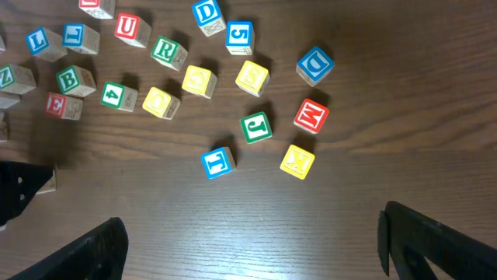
If the blue-lettered cube at [218, 162] were knocked directly away from the yellow block at [299, 159], would it slide toward the left or right edge of the picture?
A. right B. left
-> B
For someone opposite the camera, to bring the green-R wooden cube at [169, 54] closer to the yellow block at [299, 159], should I say move it to your right or left?
A. left B. right
-> A
Cropping away the half of the image with the green-R wooden cube at [169, 54], which half would be kept, left or right?
A. right B. left
-> A
